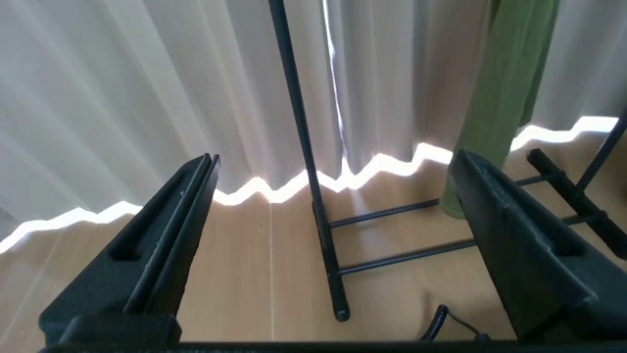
- the surface at column 378, row 125 camera depth: 94.9 cm
- nearer item, the surface at column 448, row 301 vs the surface at column 406, row 181: The surface at column 448, row 301
- the surface at column 288, row 300 camera distance: 85.2 cm
- measured depth of the surface at column 183, row 33: 69.0 cm
- distance from camera to the surface at column 559, row 165: 97.9 cm
